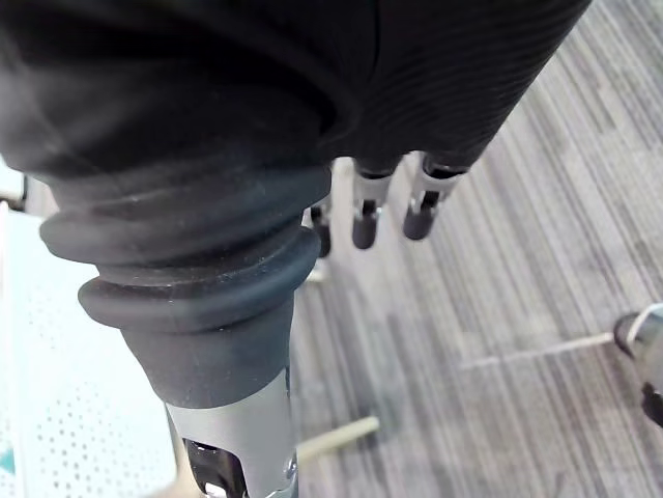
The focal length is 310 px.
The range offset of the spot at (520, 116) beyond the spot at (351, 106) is nineteen inches.
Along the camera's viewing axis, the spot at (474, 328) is twenty-two inches out.
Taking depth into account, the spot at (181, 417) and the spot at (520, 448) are twenty-four inches apart.
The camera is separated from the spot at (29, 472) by eleven inches.
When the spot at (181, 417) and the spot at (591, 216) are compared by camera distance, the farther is the spot at (591, 216).
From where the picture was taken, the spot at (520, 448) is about twenty inches away.
